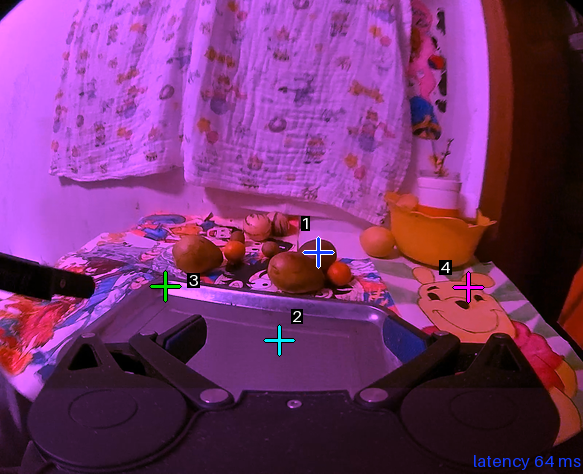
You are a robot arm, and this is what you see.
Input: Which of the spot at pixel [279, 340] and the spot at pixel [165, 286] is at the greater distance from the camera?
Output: The spot at pixel [165, 286]
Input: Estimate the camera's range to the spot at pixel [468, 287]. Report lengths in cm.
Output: 37.1 centimetres
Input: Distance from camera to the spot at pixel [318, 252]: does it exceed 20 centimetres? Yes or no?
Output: Yes
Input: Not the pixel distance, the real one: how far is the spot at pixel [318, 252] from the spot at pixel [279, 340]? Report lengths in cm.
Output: 15.2 centimetres
